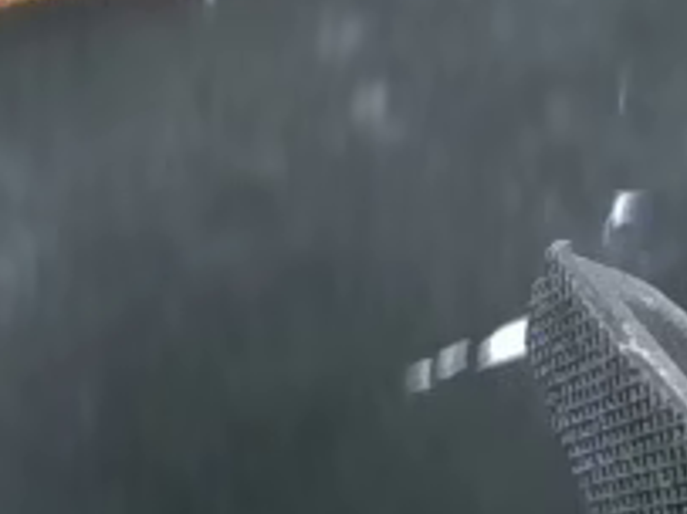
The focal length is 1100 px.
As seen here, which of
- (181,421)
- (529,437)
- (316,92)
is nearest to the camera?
(181,421)

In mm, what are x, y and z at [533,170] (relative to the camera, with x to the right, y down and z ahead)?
(70, -33, 475)

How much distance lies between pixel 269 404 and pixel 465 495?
7.3cm

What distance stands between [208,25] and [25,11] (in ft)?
0.261

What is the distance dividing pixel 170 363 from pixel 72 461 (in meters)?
0.052

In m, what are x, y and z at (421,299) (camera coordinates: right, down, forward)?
(0.026, 0.016, 0.431)

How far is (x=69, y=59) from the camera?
458 millimetres

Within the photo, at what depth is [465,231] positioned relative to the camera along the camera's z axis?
0.452 m

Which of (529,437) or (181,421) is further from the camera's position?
(529,437)

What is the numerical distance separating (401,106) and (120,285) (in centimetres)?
14.6

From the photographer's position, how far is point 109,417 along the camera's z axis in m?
0.376

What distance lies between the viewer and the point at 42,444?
0.366 m

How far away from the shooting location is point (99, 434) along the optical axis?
0.372 metres

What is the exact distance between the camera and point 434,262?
1.450 feet

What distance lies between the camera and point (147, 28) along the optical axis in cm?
47.5

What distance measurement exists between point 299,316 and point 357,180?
0.067 m

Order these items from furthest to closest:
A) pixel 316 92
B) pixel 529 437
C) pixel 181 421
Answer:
pixel 316 92 > pixel 529 437 > pixel 181 421

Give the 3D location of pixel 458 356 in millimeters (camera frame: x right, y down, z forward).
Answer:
(39, 37, 422)

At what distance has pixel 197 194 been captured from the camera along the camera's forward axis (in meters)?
0.435

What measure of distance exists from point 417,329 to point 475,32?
15.1 cm

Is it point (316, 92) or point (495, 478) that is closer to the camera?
point (495, 478)

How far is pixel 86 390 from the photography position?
0.380 metres
